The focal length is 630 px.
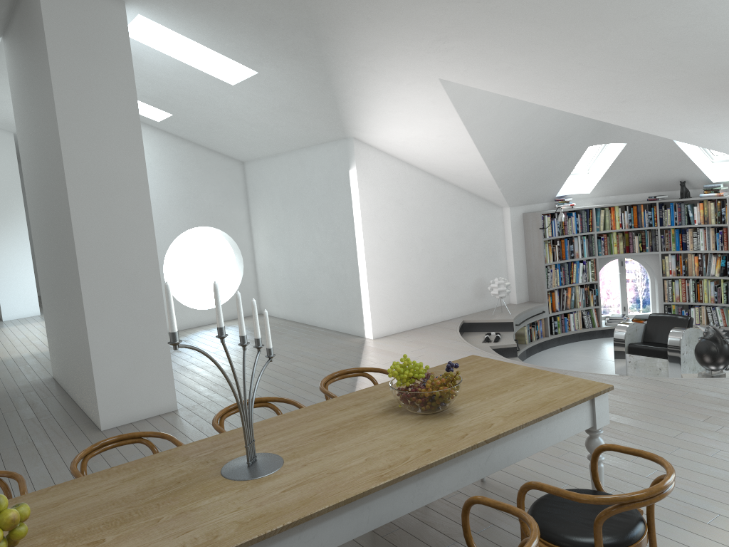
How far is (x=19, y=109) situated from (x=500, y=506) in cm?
701

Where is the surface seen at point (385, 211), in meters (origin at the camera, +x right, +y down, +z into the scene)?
(0.28, -0.56, 8.29)

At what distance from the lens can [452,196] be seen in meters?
8.95

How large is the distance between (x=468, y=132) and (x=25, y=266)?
10.6m

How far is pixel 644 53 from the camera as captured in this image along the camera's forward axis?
4529mm

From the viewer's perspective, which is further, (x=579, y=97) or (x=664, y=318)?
(x=664, y=318)

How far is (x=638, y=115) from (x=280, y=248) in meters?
5.98

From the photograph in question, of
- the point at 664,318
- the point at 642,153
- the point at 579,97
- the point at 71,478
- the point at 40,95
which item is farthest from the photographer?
the point at 642,153

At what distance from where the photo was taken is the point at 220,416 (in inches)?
143

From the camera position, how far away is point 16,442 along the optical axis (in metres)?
5.61

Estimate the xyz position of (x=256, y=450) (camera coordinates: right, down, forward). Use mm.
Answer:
(-485, 881, 2837)

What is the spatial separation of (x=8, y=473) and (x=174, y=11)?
165 inches

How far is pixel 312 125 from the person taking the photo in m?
7.92

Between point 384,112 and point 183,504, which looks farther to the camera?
point 384,112

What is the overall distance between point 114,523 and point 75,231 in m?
3.83

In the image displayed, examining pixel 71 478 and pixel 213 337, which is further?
pixel 213 337

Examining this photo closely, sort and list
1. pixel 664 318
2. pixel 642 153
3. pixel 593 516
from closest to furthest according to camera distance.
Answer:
1. pixel 593 516
2. pixel 664 318
3. pixel 642 153

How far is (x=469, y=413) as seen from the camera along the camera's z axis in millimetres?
3035

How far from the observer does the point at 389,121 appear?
23.3 feet

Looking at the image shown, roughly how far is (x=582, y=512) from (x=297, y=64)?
487 cm

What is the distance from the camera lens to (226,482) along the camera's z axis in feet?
8.33

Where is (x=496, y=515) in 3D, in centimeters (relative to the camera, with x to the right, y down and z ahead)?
(75, 149, 361)

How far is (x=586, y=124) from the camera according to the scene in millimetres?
7953
